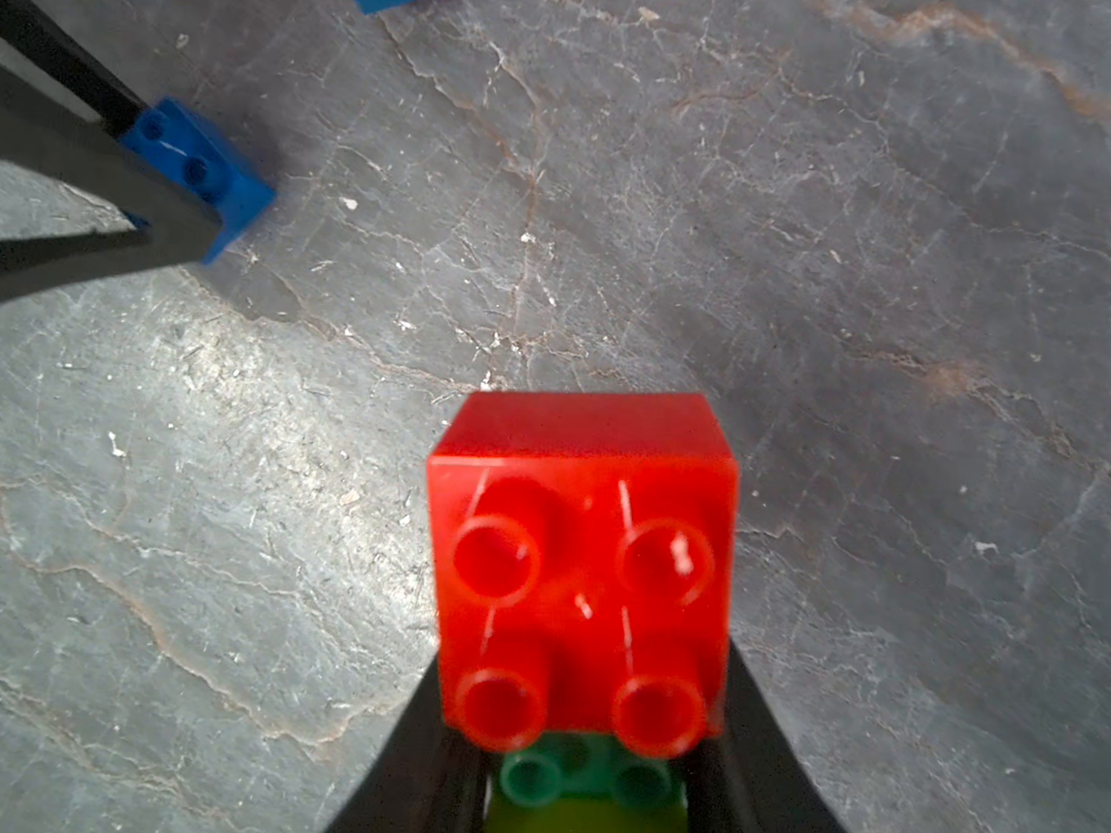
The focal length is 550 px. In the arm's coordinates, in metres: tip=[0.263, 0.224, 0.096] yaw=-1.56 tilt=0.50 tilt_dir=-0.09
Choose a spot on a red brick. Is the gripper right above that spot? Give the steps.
Red brick: at (580, 544)
Spot straight below the gripper: (583, 656)
Gap right in the image ~ -0.003 m
Gap up in the image ~ 0.029 m
Image right, in the arm's axes = (cos(yaw), sin(yaw)) = (cos(-1.56), sin(-1.56)) = (0.011, -1.000)
Image up, in the arm's axes = (-sin(yaw), cos(yaw)) = (1.000, 0.011)
Move = gap right * image right + gap up * image up = -0.003 * (0.011, -1.000) + 0.029 * (1.000, 0.011) = (0.029, 0.003) m
Goal = tip + move = (0.263, 0.224) + (0.029, 0.003) = (0.292, 0.227) m
Distance to move = sqrt(0.029**2 + 0.003**2) = 0.029 m
Lined up (within 0.02 m)? 0.029 >= 0.02, so no
